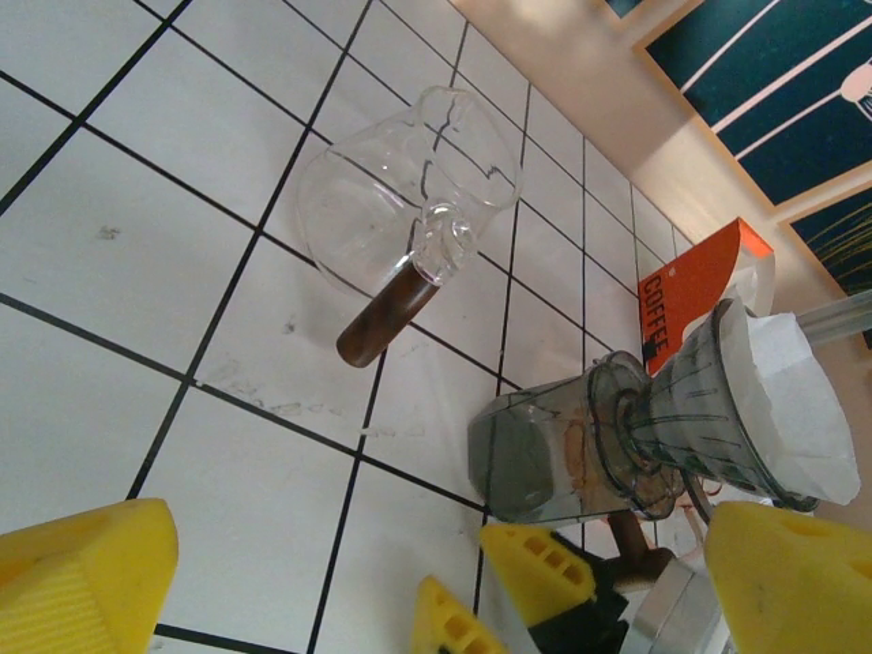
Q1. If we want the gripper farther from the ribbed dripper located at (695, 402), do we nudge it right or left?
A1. left

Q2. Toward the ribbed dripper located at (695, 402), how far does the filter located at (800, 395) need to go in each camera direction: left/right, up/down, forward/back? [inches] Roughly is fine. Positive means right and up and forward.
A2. -2, 0, 0

